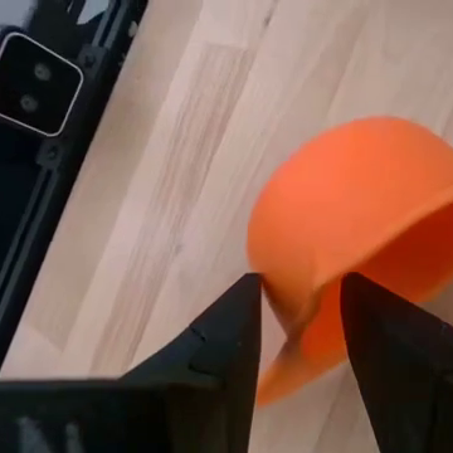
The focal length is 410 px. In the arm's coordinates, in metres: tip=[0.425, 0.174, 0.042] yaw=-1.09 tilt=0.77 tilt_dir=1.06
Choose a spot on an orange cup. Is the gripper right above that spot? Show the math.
Orange cup: pixel (381, 227)
Spot straight below the gripper: (307, 294)
Gap right in the picture ≈ 0.024 m
Gap up in the picture ≈ 0.012 m
Picture right, in the arm's axes = (cos(yaw), sin(yaw)) = (cos(-1.09), sin(-1.09)) = (0.462, -0.887)
Picture up, in the arm's axes = (-sin(yaw), cos(yaw)) = (0.887, 0.462)
Move = gap right × picture right + gap up × picture up = 0.024 × (0.462, -0.887) + 0.012 × (0.887, 0.462) = (0.022, -0.016) m
New position = tip + move = (0.425, 0.174) + (0.022, -0.016) = (0.447, 0.158) m
Length of the move = √(0.022² + (-0.016)²) = 0.027 m
Lined up (within 0.02 m)? 0.027 ≥ 0.02, so no
